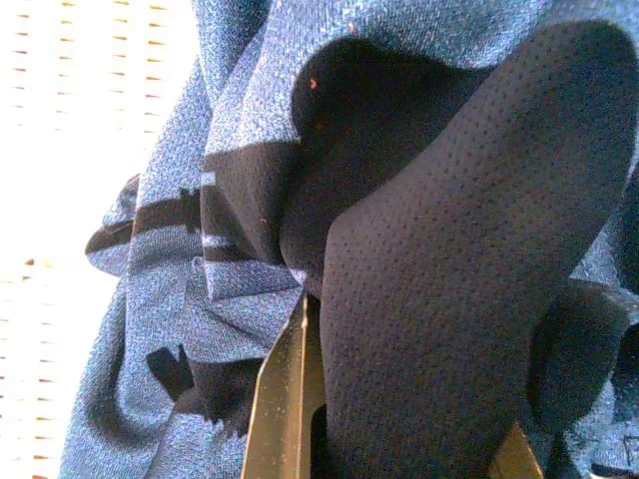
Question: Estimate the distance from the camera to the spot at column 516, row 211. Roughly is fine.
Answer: About 6 centimeters.

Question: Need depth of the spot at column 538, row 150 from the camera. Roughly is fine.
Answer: About 6 centimeters.

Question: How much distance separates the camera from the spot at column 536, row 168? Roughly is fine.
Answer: About 6 centimeters.

